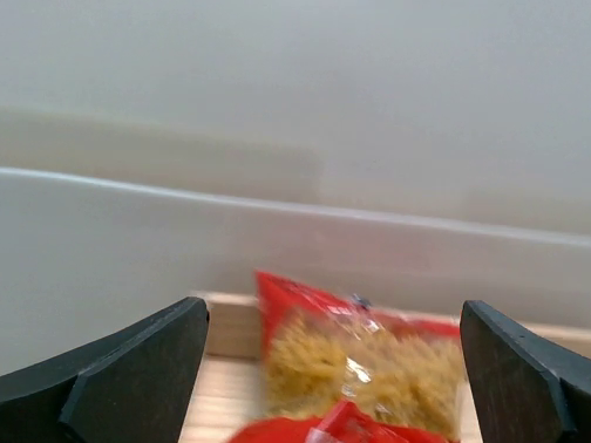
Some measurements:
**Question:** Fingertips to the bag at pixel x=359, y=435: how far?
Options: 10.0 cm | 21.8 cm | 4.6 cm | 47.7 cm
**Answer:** 10.0 cm

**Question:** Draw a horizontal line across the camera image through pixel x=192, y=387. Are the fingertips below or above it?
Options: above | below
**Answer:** above

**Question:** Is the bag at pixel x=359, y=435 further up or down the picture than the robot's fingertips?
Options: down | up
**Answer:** down

